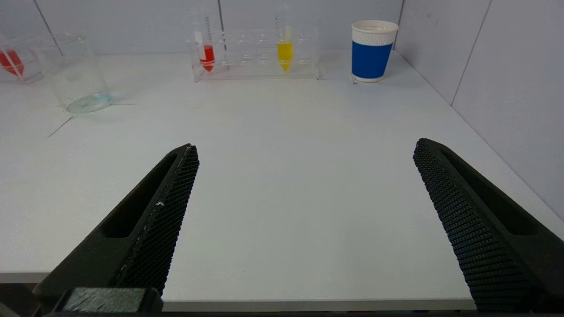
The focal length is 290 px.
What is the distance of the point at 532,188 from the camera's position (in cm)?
30.1

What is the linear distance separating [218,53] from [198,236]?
414mm

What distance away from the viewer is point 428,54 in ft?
1.705

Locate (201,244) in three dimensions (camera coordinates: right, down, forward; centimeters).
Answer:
(-7.4, 7.3, 25.5)

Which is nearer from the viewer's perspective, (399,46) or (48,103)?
(48,103)

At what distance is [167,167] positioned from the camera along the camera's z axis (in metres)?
0.106

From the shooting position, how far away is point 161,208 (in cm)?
8.8

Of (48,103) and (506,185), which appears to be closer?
(506,185)

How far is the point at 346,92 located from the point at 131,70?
1.465 feet

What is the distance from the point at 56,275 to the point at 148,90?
1.685 ft

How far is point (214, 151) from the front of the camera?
0.365 m

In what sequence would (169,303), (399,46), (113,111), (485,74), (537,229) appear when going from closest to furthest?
(537,229), (169,303), (485,74), (113,111), (399,46)

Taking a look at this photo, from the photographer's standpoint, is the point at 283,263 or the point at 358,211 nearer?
the point at 283,263

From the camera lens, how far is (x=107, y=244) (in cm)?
7.4

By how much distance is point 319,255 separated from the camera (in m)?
0.244

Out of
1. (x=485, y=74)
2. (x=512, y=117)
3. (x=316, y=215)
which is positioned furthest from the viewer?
(x=485, y=74)

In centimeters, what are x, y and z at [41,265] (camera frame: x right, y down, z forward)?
(-20.6, 8.7, 24.1)

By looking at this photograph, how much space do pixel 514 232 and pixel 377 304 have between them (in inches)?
6.19

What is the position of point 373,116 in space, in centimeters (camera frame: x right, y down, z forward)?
(13.3, -6.7, 42.5)

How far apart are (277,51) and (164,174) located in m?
0.486

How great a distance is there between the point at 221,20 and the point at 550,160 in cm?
62.4

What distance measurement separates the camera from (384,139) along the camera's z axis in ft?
1.242

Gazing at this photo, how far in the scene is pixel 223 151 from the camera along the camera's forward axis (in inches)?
14.35
